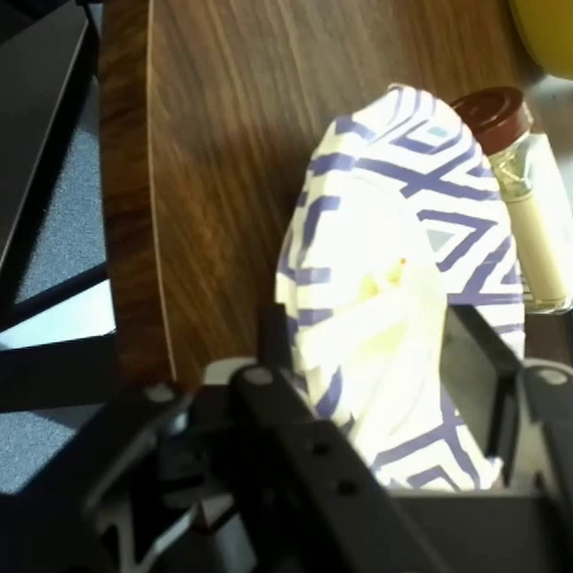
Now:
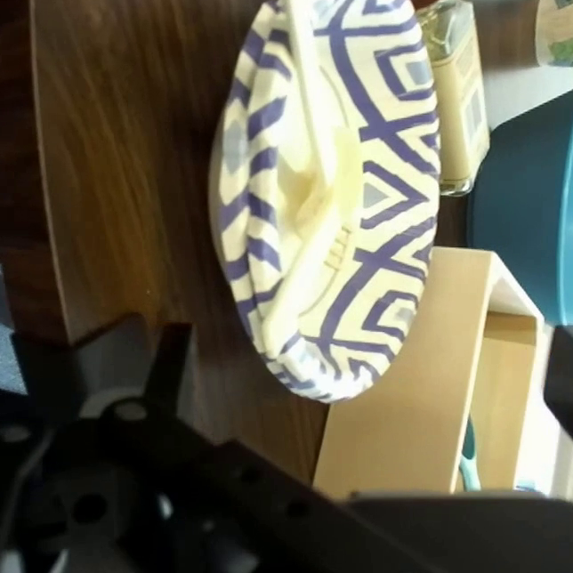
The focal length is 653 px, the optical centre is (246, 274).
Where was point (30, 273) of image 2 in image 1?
hidden
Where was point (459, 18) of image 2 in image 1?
[535, 152]
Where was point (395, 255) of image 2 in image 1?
hidden
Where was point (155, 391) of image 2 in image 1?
on the gripper
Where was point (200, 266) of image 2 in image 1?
hidden
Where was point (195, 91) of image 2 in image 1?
hidden
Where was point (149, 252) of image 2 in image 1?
hidden
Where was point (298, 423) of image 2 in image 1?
hidden
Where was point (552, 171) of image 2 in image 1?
out of view
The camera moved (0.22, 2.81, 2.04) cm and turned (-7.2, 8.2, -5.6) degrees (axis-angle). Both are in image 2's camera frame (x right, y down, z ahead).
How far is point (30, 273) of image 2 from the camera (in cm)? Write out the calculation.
Same point in image 1: hidden, so can't triangulate
Depth ≈ 17.5 cm
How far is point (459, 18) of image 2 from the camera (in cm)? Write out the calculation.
Same point in image 1: (535, 152)
Lens distortion: small
Corrected for the turn = (535, 152) rotated by (7.2, -8.2, 5.6) degrees = (450, 98)
Parallax in y = 98 - 18 = 80 px
Pixels from centre = 98 - 274 = -176 px
Depth = (focal length · move down - pixels from centre · move ahead) / parallax = (653 · 2.81 - (-176) · 2.04) / 80 = (1834.93 - (-359.04)) / 80 = 2193.97 / 80 = 27.4 cm
